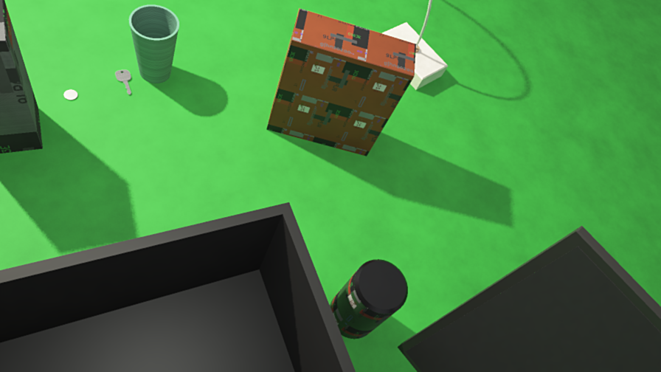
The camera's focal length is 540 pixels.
Prompt: Depth to the cup at (154,49), please.
Response: 750 mm

Prompt: How much is the distance from the point at (170,46) to the box at (340,83)?
Response: 249 mm

Prompt: Of the two, the box at (340,83) and the can at (369,298), which is closest to the camera?
Response: the can

Prompt: Depth to the key at (124,78), please.
Response: 809 mm

Prompt: camera to the point at (170,46) distance pls
Response: 761 mm

Prompt: Using depth, how far is the can at (369,298) from the cup at (154,49)?
Response: 451 mm

Prompt: In the actual world, the point at (374,310) is how far from the key at (124,78)?
Response: 510 mm

Prompt: For this image, determine the depth of the point at (36,103).
Response: 735 mm

